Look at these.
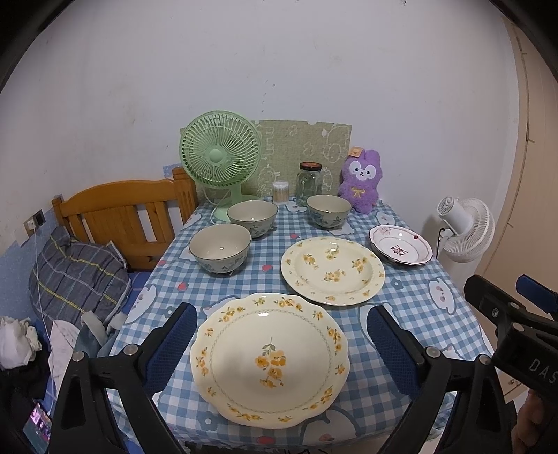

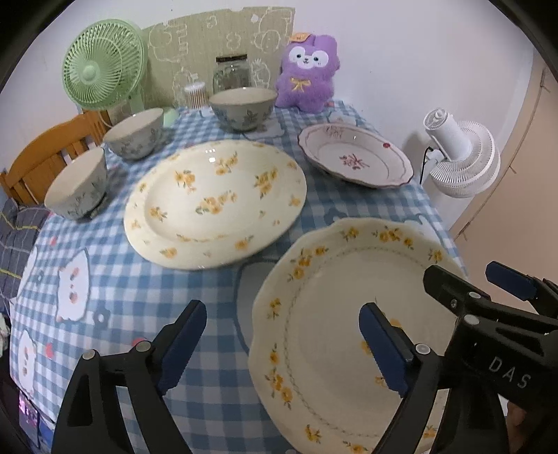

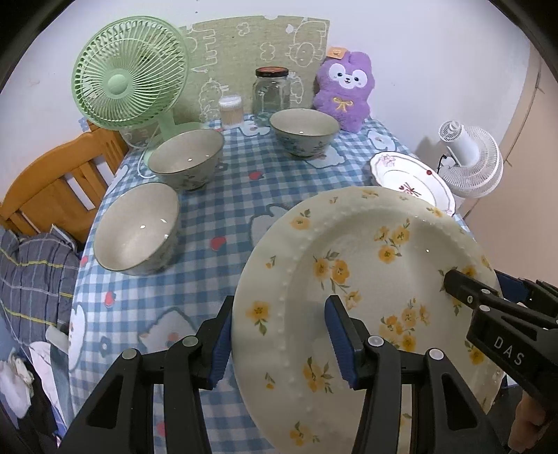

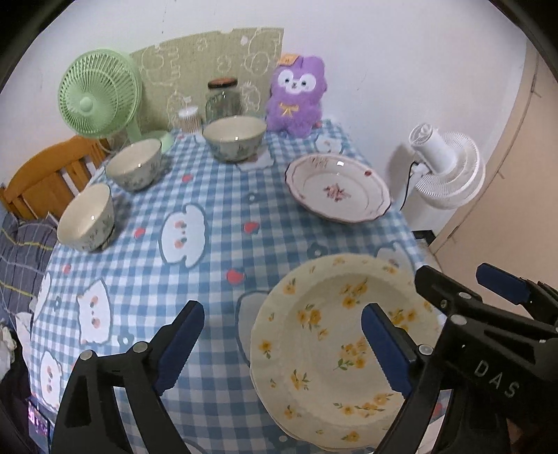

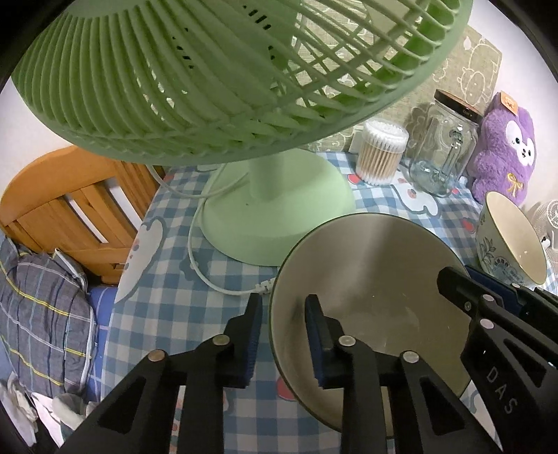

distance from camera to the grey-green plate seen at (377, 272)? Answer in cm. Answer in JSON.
{"answer_cm": 14.3}

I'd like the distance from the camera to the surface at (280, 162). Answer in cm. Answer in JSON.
{"answer_cm": 18.8}

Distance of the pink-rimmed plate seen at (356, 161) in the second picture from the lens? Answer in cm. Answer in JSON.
{"answer_cm": 30.0}

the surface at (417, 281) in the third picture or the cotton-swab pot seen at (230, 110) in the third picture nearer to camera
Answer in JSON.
{"answer": "surface at (417, 281) in the third picture"}

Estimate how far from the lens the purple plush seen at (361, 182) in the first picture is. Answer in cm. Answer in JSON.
{"answer_cm": 63.7}

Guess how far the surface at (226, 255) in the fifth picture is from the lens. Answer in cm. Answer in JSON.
{"answer_cm": 19.1}

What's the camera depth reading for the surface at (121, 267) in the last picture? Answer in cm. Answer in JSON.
{"answer_cm": 50.1}

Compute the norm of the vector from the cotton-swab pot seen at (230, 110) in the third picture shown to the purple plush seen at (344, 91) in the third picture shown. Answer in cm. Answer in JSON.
{"answer_cm": 25.7}

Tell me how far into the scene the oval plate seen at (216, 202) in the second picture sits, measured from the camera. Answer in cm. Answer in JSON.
{"answer_cm": 23.7}

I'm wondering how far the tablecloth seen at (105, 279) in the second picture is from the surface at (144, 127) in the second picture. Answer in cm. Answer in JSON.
{"answer_cm": 23.5}

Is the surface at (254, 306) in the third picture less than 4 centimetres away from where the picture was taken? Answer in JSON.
{"answer": false}

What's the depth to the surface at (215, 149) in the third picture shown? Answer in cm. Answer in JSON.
{"answer_cm": 30.8}

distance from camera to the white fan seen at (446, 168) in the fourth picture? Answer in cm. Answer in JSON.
{"answer_cm": 48.3}

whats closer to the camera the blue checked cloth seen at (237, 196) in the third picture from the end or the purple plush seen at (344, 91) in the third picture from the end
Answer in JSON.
{"answer": "blue checked cloth"}

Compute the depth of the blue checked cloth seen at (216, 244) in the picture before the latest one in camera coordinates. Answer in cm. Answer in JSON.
{"answer_cm": 28.6}

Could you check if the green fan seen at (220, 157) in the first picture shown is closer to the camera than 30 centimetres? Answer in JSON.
{"answer": false}

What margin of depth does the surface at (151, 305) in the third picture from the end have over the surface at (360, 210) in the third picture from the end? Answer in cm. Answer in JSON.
{"answer_cm": 8.1}

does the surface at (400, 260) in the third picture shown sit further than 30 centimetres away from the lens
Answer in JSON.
{"answer": false}

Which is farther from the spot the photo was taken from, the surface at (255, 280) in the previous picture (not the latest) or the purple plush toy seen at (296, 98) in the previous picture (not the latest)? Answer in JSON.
{"answer": "purple plush toy seen at (296, 98) in the previous picture (not the latest)"}

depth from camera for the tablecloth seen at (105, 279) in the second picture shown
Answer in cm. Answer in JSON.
{"answer_cm": 17.7}

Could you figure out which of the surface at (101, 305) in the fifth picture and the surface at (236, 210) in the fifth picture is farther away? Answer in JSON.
{"answer": "surface at (101, 305) in the fifth picture"}

